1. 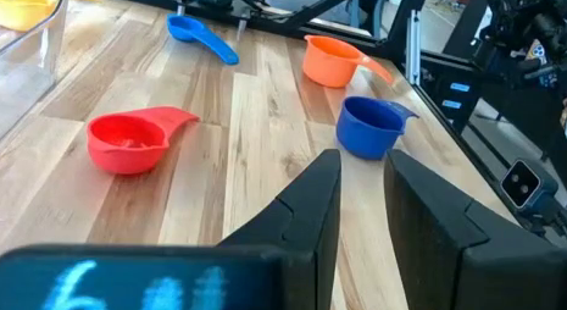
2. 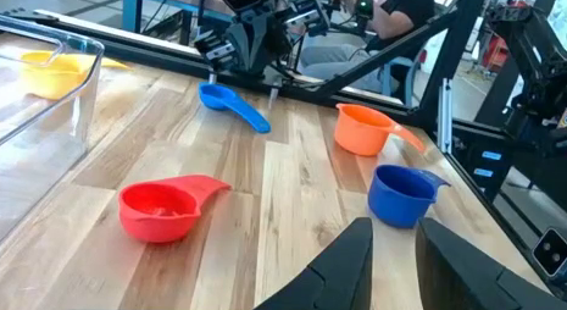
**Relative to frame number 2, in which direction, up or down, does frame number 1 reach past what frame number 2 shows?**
down

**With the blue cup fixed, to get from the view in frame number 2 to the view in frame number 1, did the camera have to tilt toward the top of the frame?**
no

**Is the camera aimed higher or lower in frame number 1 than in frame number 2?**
lower

